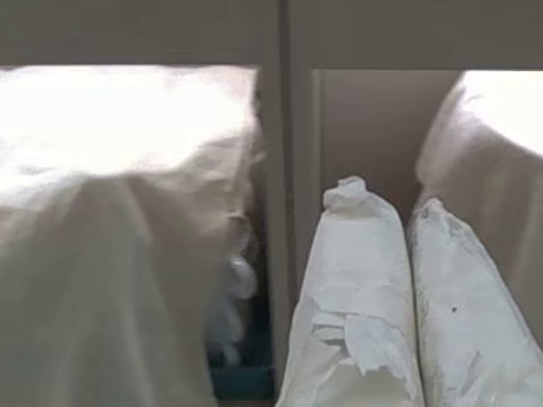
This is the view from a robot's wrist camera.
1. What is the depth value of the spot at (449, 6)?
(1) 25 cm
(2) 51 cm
2
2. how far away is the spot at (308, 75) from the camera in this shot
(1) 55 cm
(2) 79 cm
1
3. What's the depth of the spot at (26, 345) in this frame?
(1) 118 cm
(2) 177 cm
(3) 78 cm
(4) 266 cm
3
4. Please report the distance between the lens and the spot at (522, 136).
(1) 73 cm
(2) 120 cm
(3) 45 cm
1
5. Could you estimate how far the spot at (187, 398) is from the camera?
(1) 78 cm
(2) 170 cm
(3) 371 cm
1
